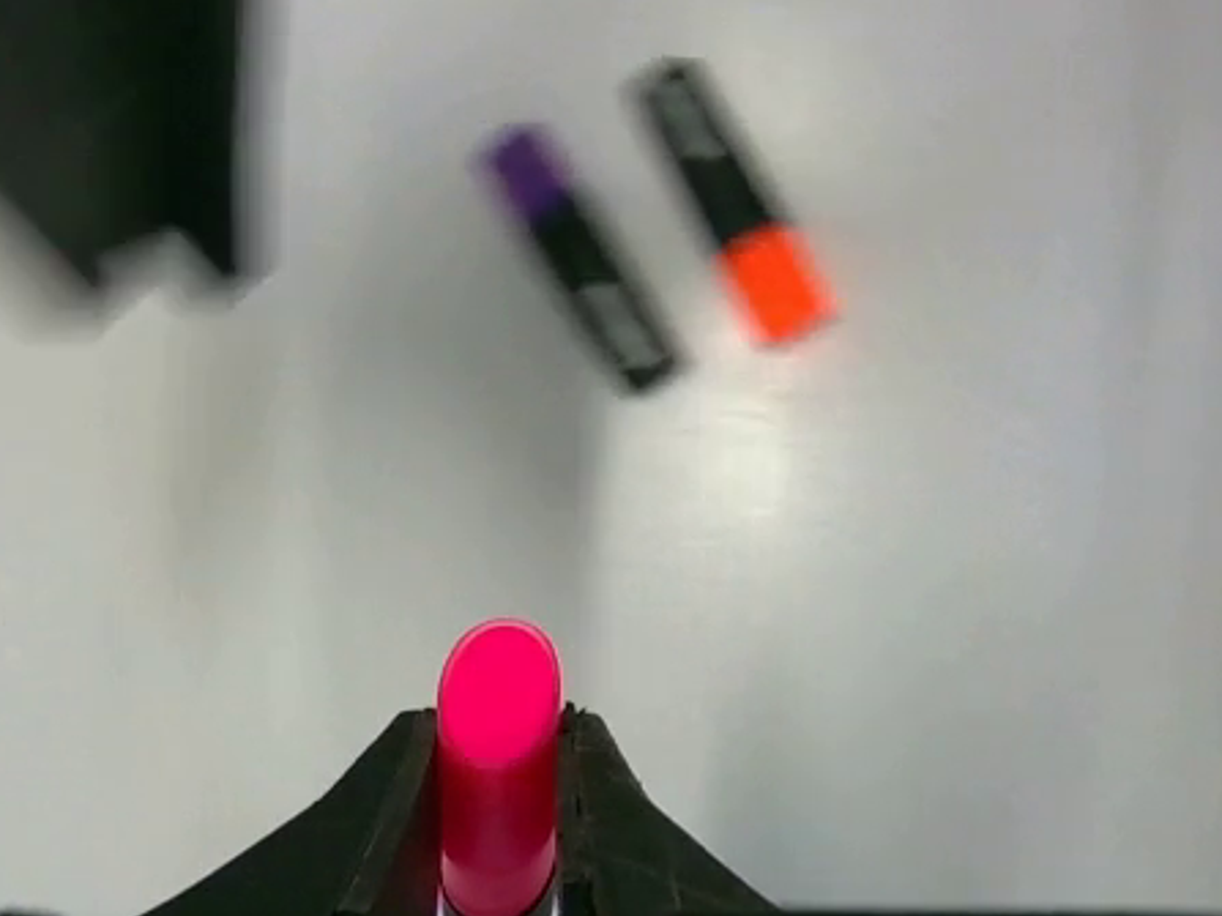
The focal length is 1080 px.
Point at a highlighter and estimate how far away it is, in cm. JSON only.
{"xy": [777, 283], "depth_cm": 36.4}
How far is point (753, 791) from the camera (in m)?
0.379
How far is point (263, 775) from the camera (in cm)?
42.9
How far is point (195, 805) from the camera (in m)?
0.438
